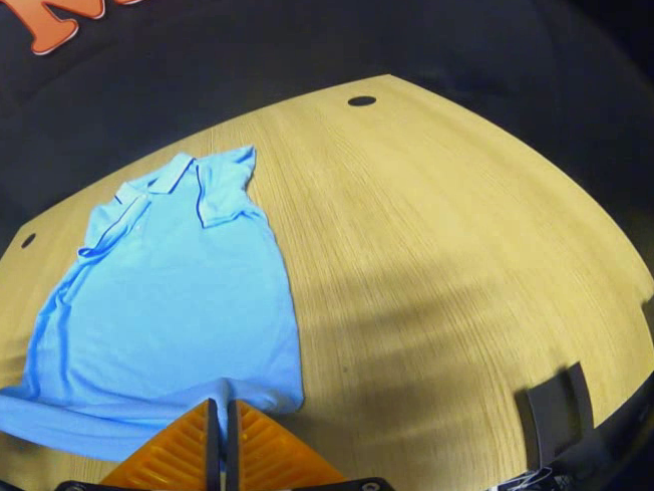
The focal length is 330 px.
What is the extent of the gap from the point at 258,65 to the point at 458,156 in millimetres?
428

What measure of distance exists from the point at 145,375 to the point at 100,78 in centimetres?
60.5

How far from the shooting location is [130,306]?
289 millimetres

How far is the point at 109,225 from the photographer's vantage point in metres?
0.43

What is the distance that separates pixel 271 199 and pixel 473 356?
0.30 metres

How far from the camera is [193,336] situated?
0.824ft

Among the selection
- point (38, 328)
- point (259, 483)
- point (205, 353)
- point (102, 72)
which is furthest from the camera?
point (102, 72)

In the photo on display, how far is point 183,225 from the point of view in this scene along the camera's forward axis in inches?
15.12

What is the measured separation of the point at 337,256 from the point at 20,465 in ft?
1.36

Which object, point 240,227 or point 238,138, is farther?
point 238,138

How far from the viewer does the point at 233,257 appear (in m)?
0.32

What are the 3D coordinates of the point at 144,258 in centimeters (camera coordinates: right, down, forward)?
(-22.3, 1.7, 35.0)

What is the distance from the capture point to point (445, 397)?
183mm

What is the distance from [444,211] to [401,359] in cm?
17.2

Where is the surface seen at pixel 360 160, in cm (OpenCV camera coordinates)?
(5.0, -12.5, 41.0)

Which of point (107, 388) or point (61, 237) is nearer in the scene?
point (107, 388)

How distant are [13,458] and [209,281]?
0.33 metres

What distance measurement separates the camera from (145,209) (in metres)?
0.44

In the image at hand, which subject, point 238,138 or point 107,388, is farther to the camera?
point 238,138

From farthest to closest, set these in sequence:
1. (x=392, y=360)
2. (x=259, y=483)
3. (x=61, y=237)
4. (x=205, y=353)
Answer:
(x=61, y=237)
(x=205, y=353)
(x=392, y=360)
(x=259, y=483)

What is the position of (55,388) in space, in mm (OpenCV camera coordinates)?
(-266, 170, 209)

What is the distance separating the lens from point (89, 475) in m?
0.14

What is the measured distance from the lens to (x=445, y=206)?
31.4 cm
